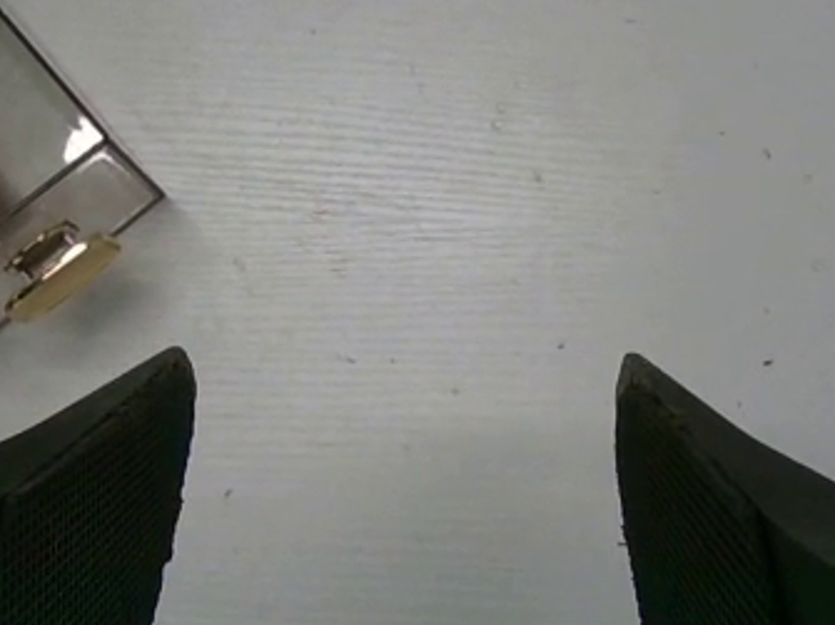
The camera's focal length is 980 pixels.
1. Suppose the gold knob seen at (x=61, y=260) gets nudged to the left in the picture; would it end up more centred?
no
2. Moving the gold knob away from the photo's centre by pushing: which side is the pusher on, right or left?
right
